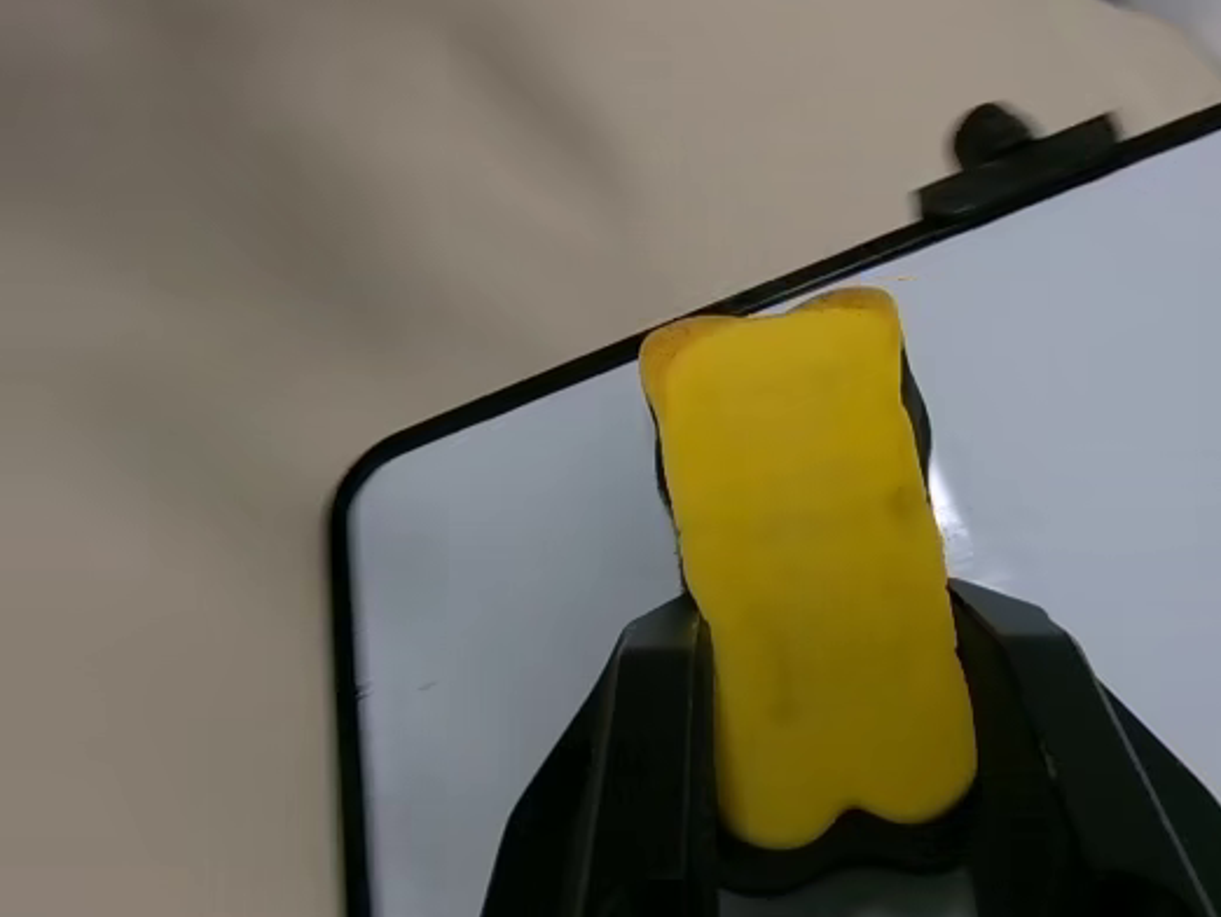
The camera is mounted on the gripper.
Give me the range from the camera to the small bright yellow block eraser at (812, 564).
Roughly 89 millimetres
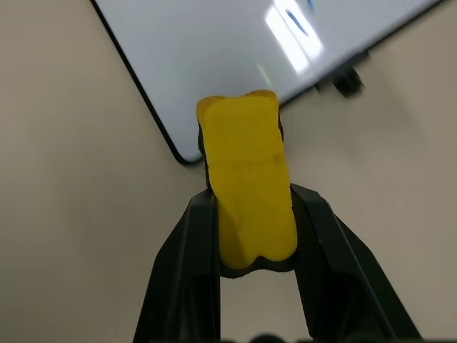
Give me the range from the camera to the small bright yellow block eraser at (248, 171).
Roughly 88 millimetres
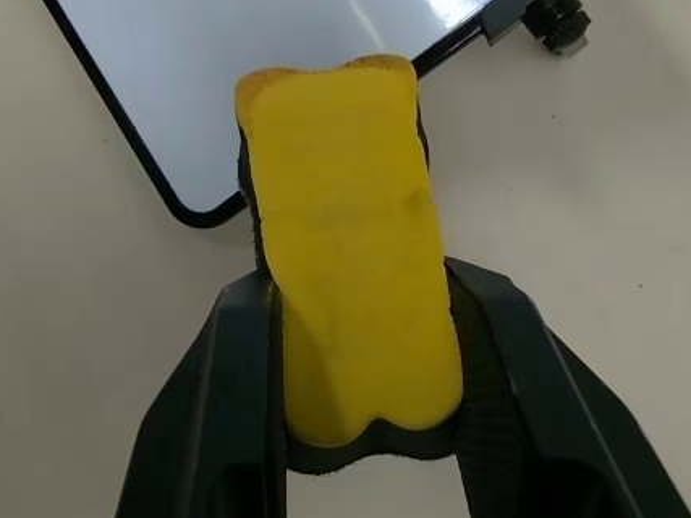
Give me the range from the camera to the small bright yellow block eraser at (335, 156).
Roughly 94 millimetres
